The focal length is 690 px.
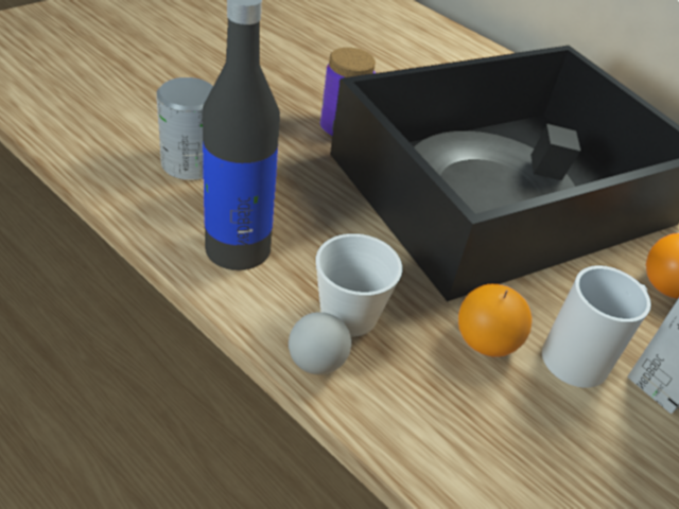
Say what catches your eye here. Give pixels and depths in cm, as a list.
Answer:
- ball (319, 343): 65.8 cm
- can (181, 126): 83.5 cm
- cup (359, 274): 76.3 cm
- bottle (240, 148): 67.6 cm

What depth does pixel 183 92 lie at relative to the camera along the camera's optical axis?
84.0 cm

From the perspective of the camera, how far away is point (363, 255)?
2.457 ft

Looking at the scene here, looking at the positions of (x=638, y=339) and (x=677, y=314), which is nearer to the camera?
(x=677, y=314)

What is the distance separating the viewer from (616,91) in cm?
98.0

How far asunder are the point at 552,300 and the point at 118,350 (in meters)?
1.221

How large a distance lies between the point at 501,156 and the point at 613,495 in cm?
52.2

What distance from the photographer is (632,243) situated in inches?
35.91

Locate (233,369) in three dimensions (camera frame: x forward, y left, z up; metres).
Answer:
(1.722, 0.259, -0.283)

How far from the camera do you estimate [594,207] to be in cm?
80.8

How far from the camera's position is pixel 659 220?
91.5 centimetres

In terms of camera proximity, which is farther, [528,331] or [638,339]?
[638,339]

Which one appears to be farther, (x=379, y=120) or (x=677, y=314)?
(x=379, y=120)

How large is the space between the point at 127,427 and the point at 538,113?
1108mm

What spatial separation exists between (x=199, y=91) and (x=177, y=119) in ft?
0.154

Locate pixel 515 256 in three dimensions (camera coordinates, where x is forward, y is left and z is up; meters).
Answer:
(0.796, -0.204, -0.002)

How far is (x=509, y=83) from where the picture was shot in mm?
1031

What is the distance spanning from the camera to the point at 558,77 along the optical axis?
1074 mm
